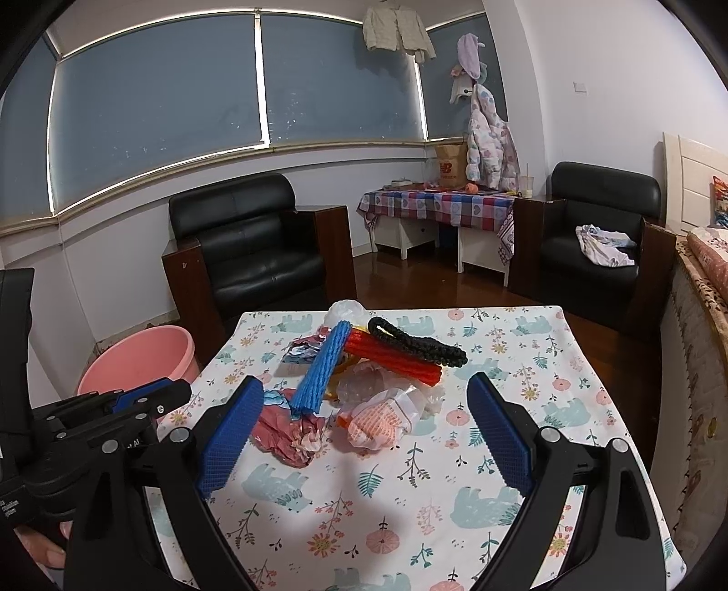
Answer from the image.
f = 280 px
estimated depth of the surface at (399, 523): 6.0 inches.
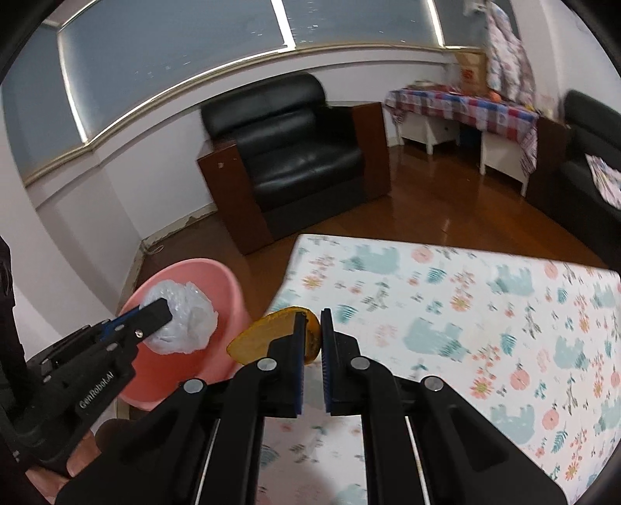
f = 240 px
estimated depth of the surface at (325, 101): 52.8 inches.
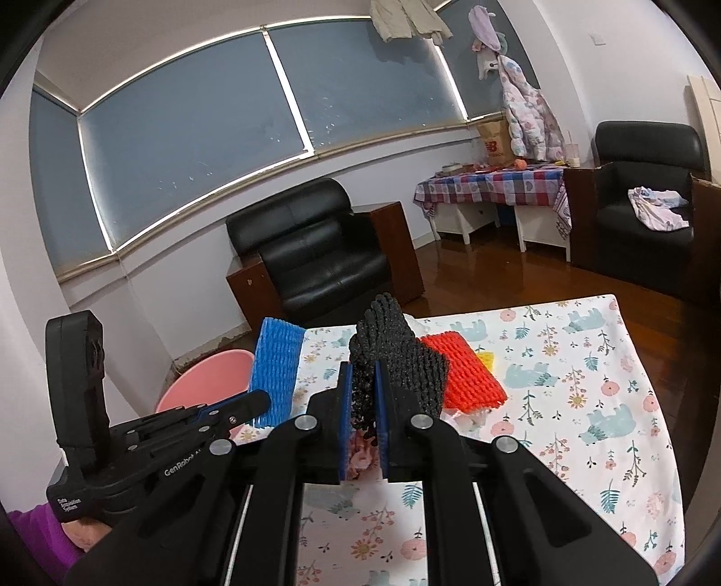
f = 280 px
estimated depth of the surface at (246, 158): 62.5 inches.
